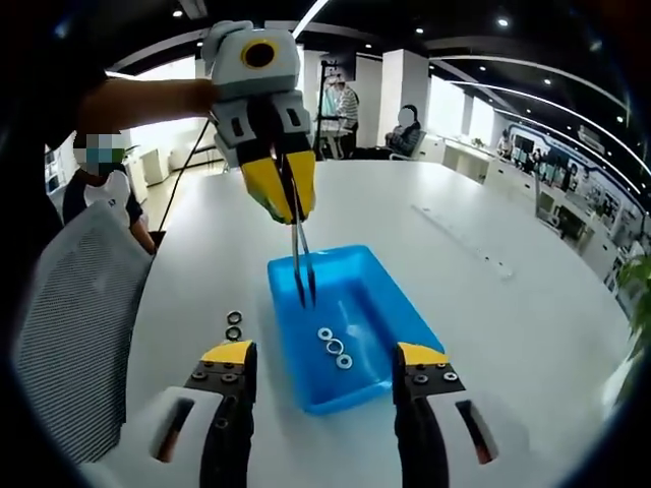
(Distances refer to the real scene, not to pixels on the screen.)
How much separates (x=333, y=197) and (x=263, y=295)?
32.5 centimetres

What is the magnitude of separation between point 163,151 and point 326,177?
418.5 cm

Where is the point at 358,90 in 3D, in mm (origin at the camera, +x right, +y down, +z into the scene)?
(616, -3145, 3416)

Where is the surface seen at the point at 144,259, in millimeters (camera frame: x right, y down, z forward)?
(-325, 20, 279)

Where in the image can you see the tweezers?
(299,272)

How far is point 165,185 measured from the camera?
9.298 feet

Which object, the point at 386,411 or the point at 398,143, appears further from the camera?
the point at 398,143

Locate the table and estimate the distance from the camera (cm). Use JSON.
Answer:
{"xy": [203, 295], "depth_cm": 24.8}

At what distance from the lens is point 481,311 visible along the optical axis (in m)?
0.236

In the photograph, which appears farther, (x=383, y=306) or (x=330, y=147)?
(x=330, y=147)

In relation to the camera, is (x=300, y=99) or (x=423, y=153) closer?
(x=300, y=99)

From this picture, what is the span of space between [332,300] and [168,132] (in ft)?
15.623

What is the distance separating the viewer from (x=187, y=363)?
16.8 centimetres

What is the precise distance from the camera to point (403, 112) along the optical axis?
78.06 inches

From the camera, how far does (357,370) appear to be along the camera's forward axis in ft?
0.597

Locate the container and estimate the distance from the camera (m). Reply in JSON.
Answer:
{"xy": [378, 306], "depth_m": 0.236}

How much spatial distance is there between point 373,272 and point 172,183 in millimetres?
3974

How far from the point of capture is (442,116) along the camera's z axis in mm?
3806

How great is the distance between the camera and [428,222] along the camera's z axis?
17.23 inches

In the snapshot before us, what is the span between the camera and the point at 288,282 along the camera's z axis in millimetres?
248
